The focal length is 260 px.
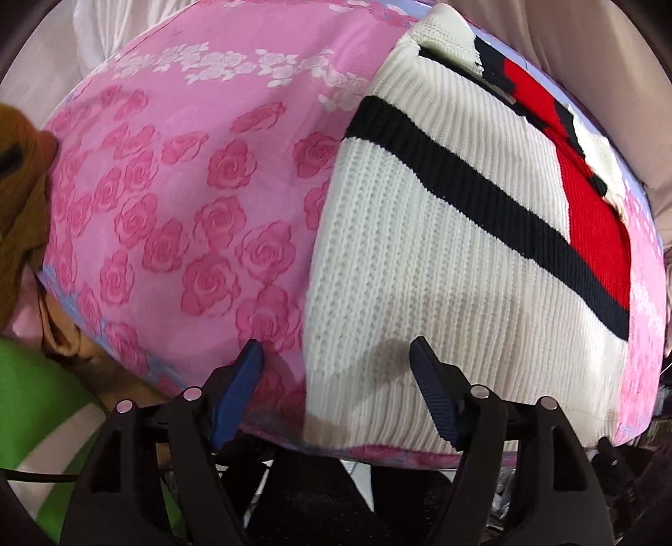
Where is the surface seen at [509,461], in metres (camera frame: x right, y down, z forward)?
(0.128, 0.138, 0.118)

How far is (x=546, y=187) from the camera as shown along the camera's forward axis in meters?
0.17

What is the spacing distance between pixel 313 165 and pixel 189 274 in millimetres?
94

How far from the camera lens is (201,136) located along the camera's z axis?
5.50 inches

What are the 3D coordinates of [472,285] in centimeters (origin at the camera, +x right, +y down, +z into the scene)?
(8.0, 0.7, 13.5)

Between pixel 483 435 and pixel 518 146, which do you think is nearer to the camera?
pixel 483 435

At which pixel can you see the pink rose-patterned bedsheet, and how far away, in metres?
(177, 177), 0.131 metres

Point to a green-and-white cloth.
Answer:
[46, 412]

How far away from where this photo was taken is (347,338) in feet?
0.38

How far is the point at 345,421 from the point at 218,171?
155 mm

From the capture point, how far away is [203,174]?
0.439 feet

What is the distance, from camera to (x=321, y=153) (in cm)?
14.8

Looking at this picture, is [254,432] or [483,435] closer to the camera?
[483,435]

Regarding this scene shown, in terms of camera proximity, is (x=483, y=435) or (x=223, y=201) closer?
(x=483, y=435)

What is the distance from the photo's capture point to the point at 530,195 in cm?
16.6

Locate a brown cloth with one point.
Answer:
(21,202)

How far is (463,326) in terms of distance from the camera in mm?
129

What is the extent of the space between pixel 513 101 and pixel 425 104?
0.16 m

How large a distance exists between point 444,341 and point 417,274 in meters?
0.04

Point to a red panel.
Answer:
[596,237]

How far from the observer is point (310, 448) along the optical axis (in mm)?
114
